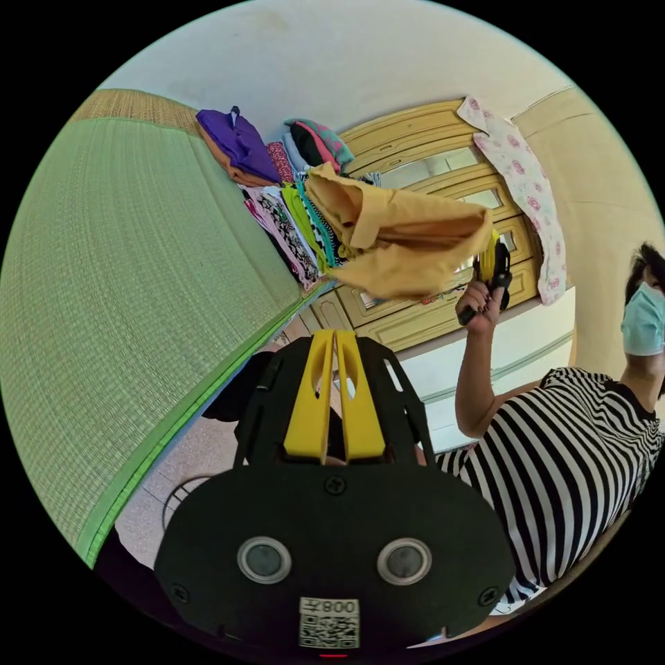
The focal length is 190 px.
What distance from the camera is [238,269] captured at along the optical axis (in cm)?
42.2

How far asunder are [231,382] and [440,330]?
1737 millimetres

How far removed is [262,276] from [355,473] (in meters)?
0.548

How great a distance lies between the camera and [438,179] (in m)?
1.022

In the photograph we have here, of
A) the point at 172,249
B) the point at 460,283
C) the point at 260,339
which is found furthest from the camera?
the point at 460,283

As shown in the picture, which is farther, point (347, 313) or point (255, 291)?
point (347, 313)

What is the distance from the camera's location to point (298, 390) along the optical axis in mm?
82

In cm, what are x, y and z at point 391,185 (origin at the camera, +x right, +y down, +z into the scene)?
(41.3, -112.8, 114.0)

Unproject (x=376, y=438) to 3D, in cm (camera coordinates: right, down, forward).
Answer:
(1.5, 3.6, 6.5)

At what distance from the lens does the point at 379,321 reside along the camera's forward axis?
1.641 metres

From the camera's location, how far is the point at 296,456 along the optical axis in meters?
0.061

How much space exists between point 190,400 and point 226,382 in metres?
0.078

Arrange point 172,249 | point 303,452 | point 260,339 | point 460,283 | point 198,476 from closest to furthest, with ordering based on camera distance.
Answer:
point 303,452, point 172,249, point 260,339, point 198,476, point 460,283

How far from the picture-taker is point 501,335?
1339 mm

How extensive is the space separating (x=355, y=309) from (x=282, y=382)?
61.40 inches

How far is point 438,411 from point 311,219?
7.506ft

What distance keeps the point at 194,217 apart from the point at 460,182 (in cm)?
168.1

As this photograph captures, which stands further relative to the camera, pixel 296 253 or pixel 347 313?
pixel 347 313

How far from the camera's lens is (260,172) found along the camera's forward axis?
1.653ft

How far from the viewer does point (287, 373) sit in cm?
8.9

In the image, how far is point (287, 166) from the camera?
0.809 m

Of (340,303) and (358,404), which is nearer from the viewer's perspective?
(358,404)

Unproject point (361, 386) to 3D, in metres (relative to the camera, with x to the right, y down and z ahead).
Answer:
(0.012, 0.021, 0.084)
